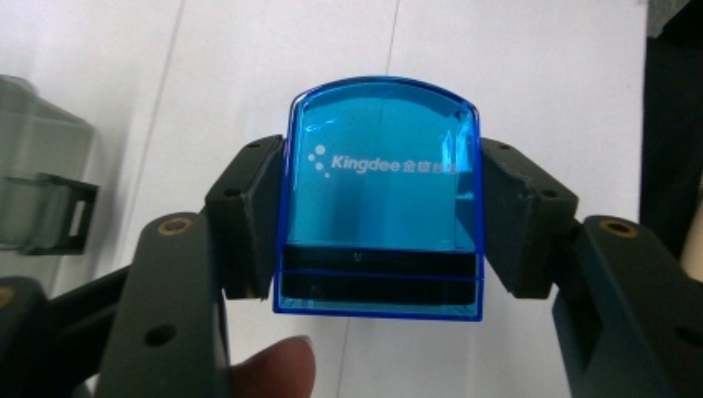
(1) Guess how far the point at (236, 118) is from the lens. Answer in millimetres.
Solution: It's roughly 151mm from the lens.
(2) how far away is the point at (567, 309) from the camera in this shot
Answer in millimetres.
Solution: 72mm, roughly.
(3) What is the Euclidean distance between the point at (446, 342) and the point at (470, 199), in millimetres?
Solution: About 76mm, straight-line.
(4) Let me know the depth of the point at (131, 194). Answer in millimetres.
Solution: Approximately 145mm.
